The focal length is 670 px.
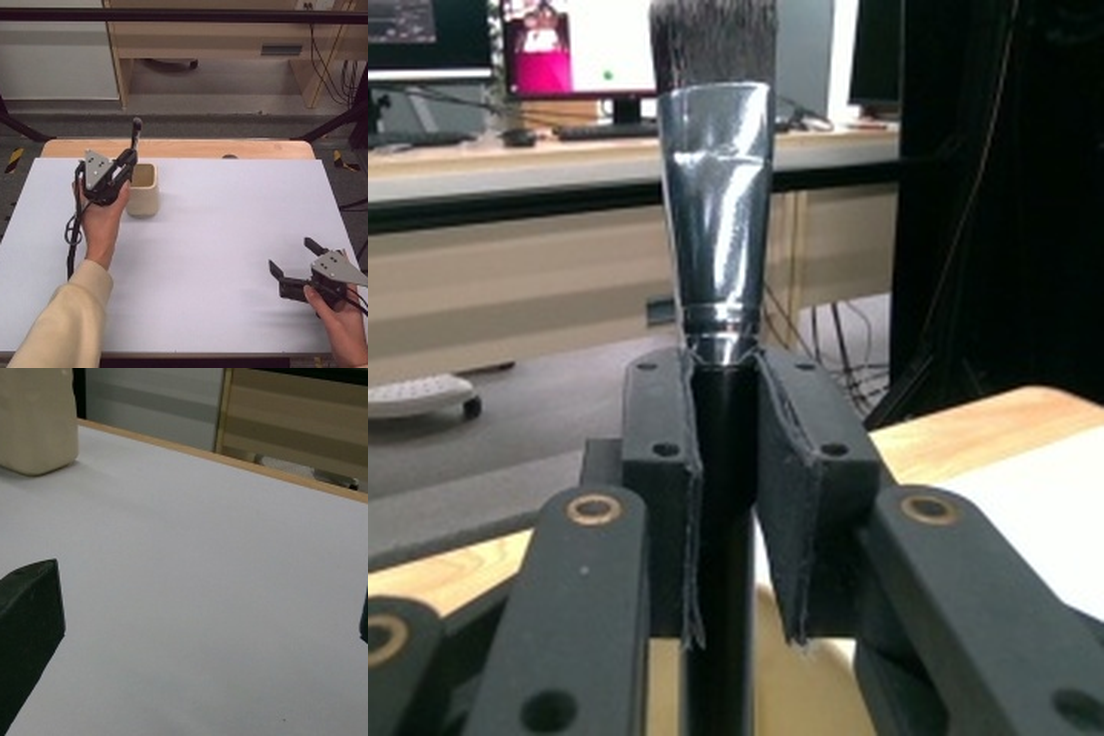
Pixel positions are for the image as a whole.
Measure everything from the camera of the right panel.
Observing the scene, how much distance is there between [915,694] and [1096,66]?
5.037 ft

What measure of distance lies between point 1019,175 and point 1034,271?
215mm

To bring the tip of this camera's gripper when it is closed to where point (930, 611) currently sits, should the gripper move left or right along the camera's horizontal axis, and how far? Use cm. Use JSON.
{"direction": "right", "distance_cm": 2.2}

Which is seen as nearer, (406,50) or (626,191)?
(626,191)

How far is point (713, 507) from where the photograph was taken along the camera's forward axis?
0.098 m

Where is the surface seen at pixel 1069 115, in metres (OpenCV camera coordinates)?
(0.624, -0.481, 1.348)

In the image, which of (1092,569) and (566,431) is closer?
(1092,569)

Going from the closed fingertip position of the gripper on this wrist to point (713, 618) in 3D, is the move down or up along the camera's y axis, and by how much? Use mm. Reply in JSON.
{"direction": "down", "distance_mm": 29}

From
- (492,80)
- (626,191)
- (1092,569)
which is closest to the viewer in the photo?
(1092,569)

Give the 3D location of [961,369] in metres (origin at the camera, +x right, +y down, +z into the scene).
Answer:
(0.476, 0.003, 1.502)

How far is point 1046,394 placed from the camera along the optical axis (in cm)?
60.4

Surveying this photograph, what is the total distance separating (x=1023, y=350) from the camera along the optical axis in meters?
1.564

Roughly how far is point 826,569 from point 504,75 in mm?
1636

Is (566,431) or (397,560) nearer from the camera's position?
(397,560)

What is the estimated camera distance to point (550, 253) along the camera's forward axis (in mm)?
1294

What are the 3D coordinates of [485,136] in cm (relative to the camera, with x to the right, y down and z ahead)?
(-54.9, -50.9, 139.9)

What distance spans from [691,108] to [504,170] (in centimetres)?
117.2

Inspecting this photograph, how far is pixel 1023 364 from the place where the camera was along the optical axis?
157.6 cm

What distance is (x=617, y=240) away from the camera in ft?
4.440

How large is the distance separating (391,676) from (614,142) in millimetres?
1454

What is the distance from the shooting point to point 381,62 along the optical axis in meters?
1.325

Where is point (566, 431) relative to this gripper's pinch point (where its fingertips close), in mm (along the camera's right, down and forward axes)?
(-449, 159, 1612)

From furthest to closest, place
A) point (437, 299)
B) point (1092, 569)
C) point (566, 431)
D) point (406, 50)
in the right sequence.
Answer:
point (566, 431) → point (406, 50) → point (437, 299) → point (1092, 569)

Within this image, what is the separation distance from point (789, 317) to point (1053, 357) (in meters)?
0.587

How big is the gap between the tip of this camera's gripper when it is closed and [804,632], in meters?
0.042

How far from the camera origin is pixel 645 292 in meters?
1.440

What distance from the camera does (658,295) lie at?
1.457 m
